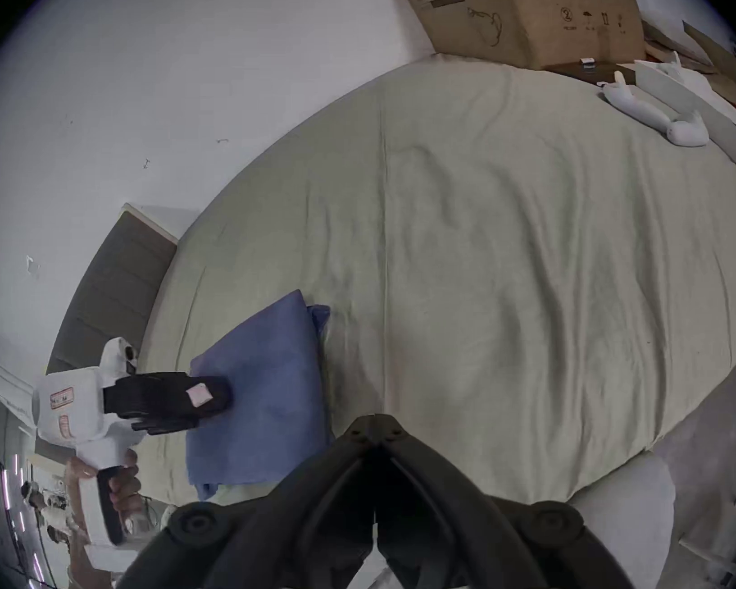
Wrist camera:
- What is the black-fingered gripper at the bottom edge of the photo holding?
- It isn't holding anything; its fingers are empty.
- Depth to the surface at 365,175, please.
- Approximately 36 centimeters
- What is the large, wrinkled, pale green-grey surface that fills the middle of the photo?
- A bed covered with a sheet
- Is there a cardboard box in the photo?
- Yes, there is a brown cardboard box at the top.
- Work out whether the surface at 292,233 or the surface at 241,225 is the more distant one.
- The surface at 241,225
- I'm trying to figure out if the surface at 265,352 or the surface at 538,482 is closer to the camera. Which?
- The surface at 538,482
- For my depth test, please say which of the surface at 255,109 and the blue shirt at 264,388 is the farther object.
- The surface at 255,109
